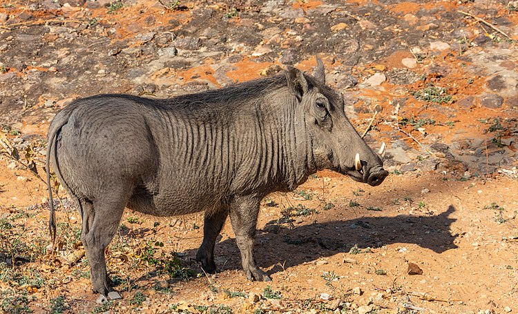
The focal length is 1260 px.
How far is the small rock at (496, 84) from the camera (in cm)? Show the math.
Endpoints: (485, 84), (505, 84)
Physical size ≈ 30.7 cm
Size in the image = 505 - 485 = 20 px
Distance from the camera = focal length · physical size / size in the image = 1260 · 30.7 / 20 = 1934.1 cm
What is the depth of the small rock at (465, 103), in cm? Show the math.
Endpoints: (457, 105), (474, 98)
Physical size ≈ 27.9 cm
Size in the image = √((474 - 457)² + (105 - 98)²) = 18 px
Distance from the camera = focal length · physical size / size in the image = 1260 · 27.9 / 18 = 1953.0 cm
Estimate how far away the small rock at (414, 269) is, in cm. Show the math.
Endpoints: (407, 271), (422, 271)
Physical size ≈ 14.3 cm
Size in the image = 422 - 407 = 15 px
Distance from the camera = focal length · physical size / size in the image = 1260 · 14.3 / 15 = 1201.2 cm
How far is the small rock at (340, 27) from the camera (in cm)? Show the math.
Endpoints: (331, 30), (347, 24)
Physical size ≈ 29.7 cm
Size in the image = √((347 - 331)² + (30 - 24)²) = 17 px
Distance from the camera = focal length · physical size / size in the image = 1260 · 29.7 / 17 = 2201.3 cm
